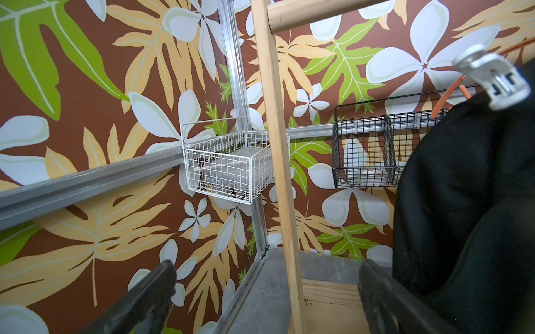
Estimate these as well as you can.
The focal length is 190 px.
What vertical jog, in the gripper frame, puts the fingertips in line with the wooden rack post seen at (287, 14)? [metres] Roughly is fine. Up 0.14 metres.
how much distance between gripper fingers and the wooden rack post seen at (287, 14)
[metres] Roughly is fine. About 0.25 metres.
